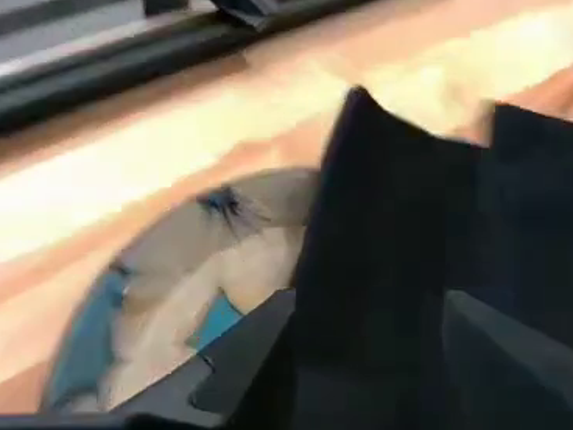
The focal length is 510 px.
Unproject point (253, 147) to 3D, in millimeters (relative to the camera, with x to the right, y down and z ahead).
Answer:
(-17, -36, 270)

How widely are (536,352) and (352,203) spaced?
17.1 cm

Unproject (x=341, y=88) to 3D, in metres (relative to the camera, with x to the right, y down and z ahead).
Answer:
(0.033, -0.075, 0.299)

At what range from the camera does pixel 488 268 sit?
0.248m

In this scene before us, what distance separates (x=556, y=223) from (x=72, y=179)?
0.823 feet

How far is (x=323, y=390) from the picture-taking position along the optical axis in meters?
0.207

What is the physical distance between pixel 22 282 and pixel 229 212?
91mm

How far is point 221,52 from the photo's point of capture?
290mm

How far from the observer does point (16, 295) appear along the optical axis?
0.218 metres

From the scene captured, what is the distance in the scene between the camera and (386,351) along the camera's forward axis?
0.719 feet

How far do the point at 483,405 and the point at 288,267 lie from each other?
0.504 feet

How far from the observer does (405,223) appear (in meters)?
0.247

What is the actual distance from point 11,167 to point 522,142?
0.270 metres

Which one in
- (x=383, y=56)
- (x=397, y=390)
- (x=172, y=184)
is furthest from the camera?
(x=383, y=56)

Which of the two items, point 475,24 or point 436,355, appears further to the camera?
point 475,24

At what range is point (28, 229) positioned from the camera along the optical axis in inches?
9.10

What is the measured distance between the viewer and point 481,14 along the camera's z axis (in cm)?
35.3

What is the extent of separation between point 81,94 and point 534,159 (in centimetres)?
24.7

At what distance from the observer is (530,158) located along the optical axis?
28.3 cm

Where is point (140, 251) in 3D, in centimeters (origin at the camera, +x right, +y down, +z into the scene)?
(-6.0, 1.5, 21.5)

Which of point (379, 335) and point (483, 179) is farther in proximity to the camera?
point (483, 179)

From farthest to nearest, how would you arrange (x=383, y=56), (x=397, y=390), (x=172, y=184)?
1. (x=383, y=56)
2. (x=172, y=184)
3. (x=397, y=390)

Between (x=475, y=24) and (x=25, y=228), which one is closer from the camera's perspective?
(x=25, y=228)
